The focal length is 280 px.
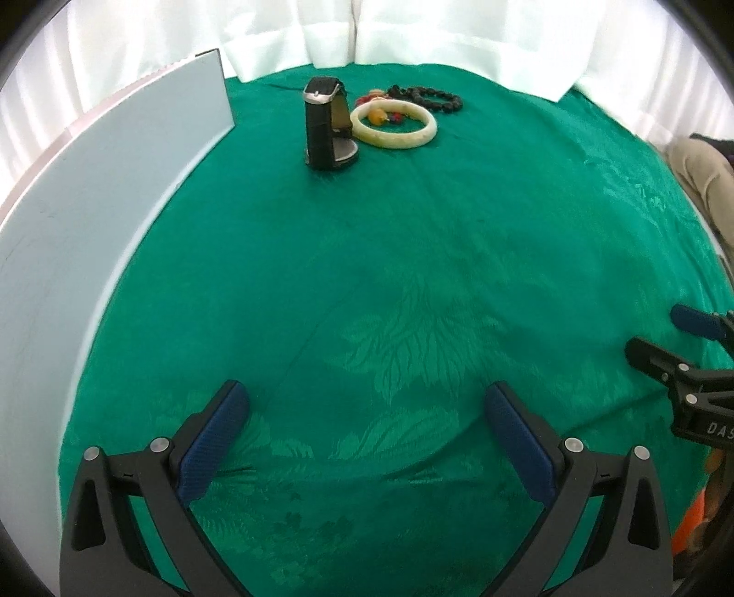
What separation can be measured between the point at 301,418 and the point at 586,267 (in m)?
0.200

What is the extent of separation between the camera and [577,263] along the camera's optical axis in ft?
0.506

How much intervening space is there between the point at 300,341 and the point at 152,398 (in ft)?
0.278

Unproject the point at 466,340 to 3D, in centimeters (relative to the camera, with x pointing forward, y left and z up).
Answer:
(12.7, -4.8, -1.7)

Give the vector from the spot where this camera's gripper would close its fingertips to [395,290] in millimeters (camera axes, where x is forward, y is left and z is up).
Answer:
(9, -15, 42)

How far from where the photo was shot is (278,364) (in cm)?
12.0

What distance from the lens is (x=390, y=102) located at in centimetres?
22.2

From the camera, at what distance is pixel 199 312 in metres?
0.132

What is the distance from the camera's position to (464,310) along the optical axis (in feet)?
0.443

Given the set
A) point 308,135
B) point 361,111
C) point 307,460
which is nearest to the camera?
point 307,460

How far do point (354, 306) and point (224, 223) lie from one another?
10.6 centimetres

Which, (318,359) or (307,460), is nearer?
(307,460)

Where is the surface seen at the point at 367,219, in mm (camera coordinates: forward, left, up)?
(165, -1, 51)

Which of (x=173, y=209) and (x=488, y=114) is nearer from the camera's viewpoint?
(x=173, y=209)

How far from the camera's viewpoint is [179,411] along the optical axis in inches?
4.15

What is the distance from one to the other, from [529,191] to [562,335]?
12.7 centimetres

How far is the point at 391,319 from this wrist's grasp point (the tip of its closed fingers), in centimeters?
3.1

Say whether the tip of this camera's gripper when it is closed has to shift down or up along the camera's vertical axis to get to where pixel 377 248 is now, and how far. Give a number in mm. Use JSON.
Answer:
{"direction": "up", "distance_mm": 66}

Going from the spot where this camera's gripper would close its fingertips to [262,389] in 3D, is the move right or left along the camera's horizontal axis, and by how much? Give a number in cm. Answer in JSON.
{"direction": "left", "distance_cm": 4.4}

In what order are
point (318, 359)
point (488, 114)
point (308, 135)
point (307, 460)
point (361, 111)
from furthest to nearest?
point (488, 114) > point (361, 111) > point (308, 135) > point (318, 359) > point (307, 460)

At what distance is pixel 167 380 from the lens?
0.112 m

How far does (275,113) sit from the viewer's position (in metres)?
0.255

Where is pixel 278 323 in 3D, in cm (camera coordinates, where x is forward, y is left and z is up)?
(13.0, 4.1, -0.8)

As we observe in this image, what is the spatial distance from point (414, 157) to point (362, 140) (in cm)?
4.6

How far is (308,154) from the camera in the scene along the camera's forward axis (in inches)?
7.30

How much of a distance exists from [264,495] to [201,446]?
0.041 metres

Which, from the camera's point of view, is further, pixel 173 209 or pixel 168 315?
pixel 173 209
